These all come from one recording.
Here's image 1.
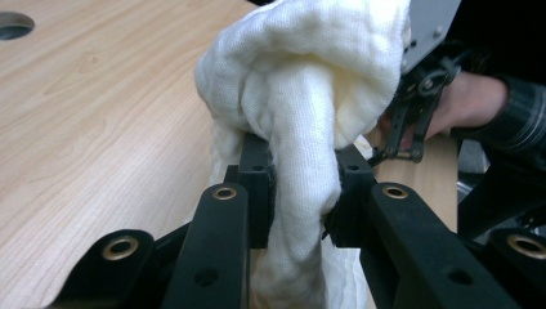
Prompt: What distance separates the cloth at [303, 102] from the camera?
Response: 3.4 inches

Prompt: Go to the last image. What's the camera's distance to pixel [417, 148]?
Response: 9.9 inches

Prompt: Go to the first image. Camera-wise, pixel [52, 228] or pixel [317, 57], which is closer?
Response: Pixel [317, 57]

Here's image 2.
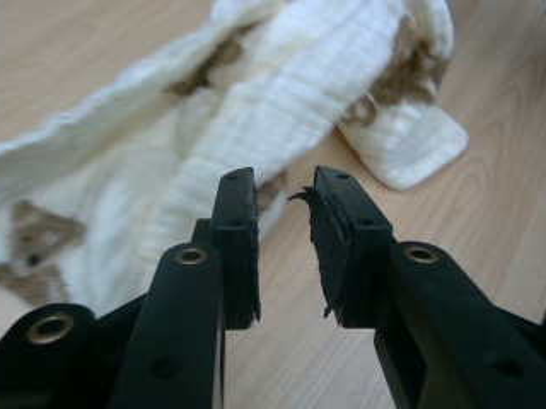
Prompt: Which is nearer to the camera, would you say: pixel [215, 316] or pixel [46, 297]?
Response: Pixel [215, 316]

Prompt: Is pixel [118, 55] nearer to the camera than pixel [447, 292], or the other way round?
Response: Pixel [447, 292]

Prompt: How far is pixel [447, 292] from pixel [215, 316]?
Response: 1.6 inches

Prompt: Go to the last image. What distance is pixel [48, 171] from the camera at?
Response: 6.5 inches

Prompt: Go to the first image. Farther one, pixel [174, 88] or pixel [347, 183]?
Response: Pixel [174, 88]

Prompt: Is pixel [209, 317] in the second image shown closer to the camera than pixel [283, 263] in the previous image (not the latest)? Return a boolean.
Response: True

